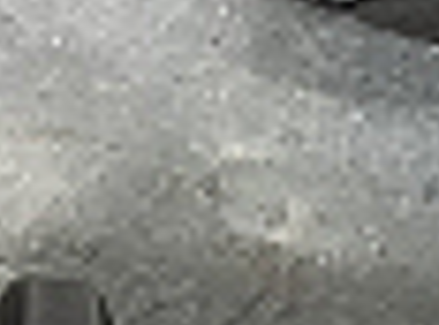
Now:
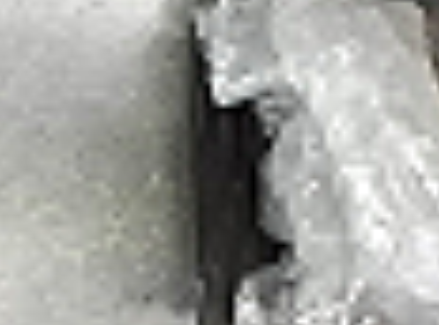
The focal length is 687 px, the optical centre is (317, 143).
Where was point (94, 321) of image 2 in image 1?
out of view
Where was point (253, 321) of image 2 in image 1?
out of view
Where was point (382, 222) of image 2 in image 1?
out of view
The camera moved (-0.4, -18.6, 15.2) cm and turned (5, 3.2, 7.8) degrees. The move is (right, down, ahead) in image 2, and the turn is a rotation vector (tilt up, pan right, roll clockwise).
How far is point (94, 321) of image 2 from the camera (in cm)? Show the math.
In image 1: out of view, so can't triangulate
Depth by eye ≈ 43.8 cm
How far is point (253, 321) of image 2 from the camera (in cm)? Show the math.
In image 1: out of view, so can't triangulate
Depth by eye ≈ 39.1 cm
